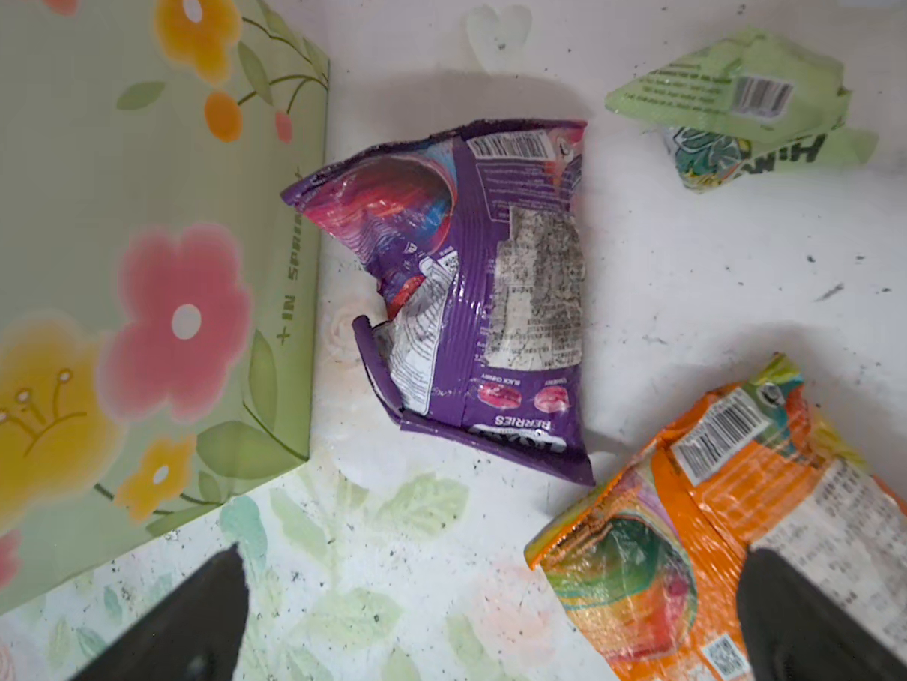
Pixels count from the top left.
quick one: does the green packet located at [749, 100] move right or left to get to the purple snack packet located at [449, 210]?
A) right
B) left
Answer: B) left
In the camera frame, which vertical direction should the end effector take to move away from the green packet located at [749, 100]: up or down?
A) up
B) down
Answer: B) down
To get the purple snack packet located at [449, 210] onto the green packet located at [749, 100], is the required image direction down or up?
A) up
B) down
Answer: A) up
